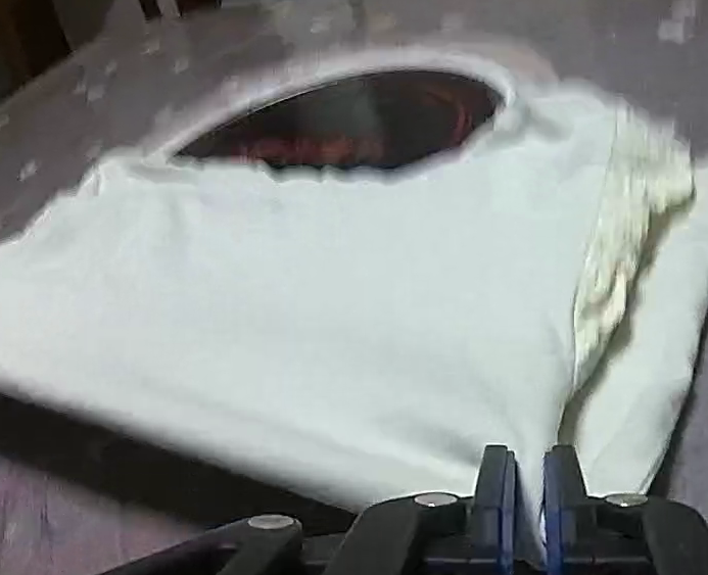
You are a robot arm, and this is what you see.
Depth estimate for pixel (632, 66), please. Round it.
16 inches
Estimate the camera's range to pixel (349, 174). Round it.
15 inches
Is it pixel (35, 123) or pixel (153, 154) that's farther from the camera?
pixel (35, 123)
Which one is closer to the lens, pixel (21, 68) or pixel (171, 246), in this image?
pixel (171, 246)
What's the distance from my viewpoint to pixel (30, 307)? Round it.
12 inches
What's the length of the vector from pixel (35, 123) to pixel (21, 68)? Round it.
78 inches
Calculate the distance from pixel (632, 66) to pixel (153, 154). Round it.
12 inches
